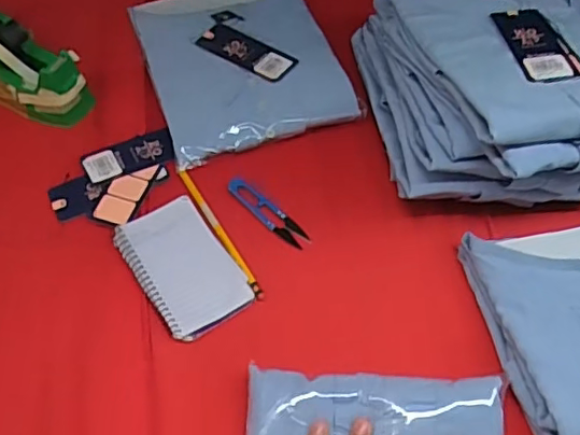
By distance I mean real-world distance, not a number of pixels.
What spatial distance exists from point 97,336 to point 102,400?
58 millimetres

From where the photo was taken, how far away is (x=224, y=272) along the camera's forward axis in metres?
0.59

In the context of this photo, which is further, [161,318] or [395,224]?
[395,224]

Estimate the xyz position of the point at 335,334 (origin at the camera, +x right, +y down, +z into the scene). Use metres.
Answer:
(0.040, 0.104, 0.556)

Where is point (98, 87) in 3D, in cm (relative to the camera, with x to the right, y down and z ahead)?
(-22.5, -15.2, 72.5)

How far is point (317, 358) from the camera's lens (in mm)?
540

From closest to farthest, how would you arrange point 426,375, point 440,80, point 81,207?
point 426,375
point 440,80
point 81,207

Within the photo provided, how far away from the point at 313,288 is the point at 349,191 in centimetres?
12.2

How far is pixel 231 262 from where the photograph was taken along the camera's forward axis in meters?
0.60

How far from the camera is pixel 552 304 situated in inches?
22.07

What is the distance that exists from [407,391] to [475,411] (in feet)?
0.18

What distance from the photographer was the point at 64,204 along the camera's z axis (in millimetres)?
639

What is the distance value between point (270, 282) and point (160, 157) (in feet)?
0.63

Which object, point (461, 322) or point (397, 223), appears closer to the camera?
point (461, 322)

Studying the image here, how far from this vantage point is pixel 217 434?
0.51 m

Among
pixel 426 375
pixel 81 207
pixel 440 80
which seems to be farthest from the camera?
pixel 81 207

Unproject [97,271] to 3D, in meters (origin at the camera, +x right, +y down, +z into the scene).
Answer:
(-0.184, 0.052, 0.589)

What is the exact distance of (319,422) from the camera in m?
0.49

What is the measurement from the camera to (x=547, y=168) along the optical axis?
524mm

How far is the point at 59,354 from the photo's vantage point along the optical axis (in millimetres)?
545

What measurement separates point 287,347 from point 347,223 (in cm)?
15.2

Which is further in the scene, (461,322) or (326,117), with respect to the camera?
(326,117)

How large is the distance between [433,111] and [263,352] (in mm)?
274
